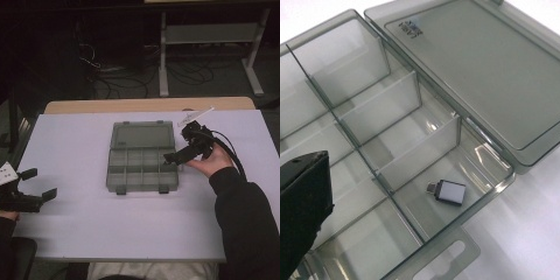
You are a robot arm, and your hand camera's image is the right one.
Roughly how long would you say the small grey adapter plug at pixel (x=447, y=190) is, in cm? 2.5
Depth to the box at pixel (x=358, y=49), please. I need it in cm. 19.6
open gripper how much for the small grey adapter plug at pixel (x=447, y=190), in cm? 1.4
